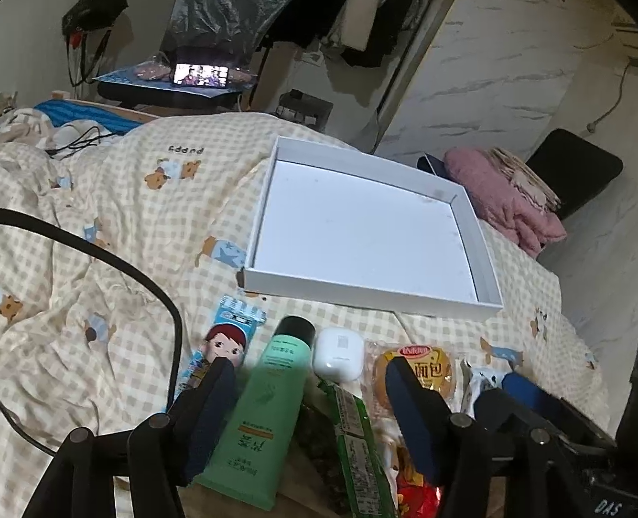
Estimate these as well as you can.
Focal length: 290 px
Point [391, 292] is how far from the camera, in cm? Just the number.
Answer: 24.4
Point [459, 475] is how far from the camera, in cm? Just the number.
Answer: 4.9
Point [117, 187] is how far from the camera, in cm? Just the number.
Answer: 29.0
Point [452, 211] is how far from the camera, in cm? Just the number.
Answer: 39.0
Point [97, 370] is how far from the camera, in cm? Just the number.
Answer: 17.3
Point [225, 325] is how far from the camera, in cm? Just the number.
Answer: 21.7
